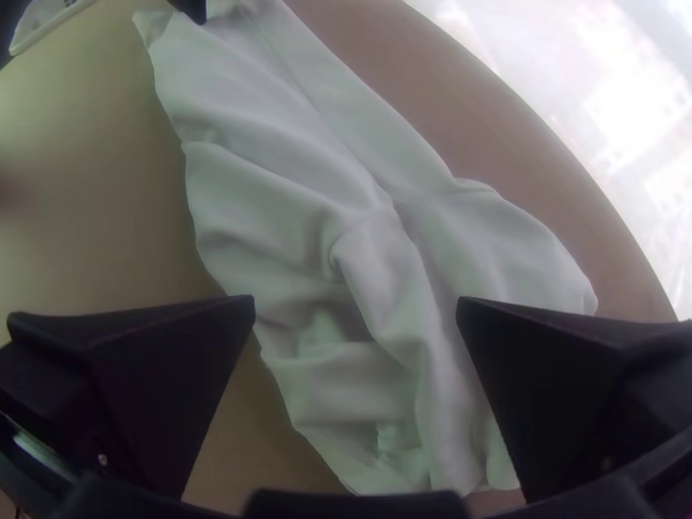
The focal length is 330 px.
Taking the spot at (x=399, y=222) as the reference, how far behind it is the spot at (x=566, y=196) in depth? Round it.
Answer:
Approximately 3 inches
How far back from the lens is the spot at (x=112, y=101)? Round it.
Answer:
Approximately 10 inches
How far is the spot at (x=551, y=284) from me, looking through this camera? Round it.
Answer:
Approximately 7 inches
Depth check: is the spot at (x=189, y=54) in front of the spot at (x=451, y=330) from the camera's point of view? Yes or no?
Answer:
No
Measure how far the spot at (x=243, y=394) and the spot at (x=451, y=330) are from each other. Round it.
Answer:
Approximately 6 inches
